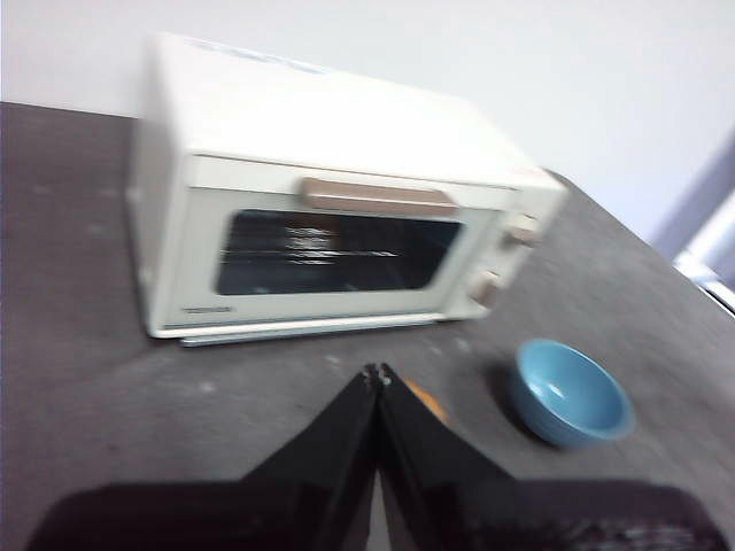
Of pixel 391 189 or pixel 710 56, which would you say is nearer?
pixel 391 189

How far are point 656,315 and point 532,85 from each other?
19.91 inches

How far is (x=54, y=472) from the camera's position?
0.352 metres

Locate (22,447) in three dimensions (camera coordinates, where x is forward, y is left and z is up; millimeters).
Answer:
(357, 242, -117)

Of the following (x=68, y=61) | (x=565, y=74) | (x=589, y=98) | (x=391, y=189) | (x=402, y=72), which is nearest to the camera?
(x=391, y=189)

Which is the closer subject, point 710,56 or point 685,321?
point 685,321

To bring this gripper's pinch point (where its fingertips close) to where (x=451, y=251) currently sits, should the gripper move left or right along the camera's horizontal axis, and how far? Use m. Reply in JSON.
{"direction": "right", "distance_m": 0.073}

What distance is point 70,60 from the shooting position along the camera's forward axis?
0.663 m

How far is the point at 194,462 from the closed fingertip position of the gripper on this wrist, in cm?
32.0

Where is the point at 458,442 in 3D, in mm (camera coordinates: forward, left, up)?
(90, -14, -29)

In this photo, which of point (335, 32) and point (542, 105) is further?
point (542, 105)

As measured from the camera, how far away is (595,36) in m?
1.020

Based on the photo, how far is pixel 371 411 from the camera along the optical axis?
0.343 feet

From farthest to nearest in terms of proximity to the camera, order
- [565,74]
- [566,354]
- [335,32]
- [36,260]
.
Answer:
[565,74] → [335,32] → [566,354] → [36,260]

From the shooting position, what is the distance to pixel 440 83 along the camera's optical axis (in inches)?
37.00

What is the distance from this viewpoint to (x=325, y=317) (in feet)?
1.665

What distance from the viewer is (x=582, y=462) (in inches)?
20.88

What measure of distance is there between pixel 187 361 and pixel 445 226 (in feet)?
0.852

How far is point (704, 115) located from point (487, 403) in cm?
123.6

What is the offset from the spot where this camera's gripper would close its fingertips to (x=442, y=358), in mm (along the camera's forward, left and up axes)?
(452, -72, -62)

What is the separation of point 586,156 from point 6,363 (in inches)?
48.60

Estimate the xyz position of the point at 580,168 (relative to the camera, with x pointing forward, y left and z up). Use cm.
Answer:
(130.0, -50.7, 26.9)

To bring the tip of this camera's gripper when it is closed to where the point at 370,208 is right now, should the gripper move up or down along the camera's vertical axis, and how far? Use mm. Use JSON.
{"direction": "up", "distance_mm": 81}

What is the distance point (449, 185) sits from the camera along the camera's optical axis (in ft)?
1.442

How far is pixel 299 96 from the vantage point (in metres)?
0.455

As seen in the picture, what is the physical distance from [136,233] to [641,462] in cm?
57.1
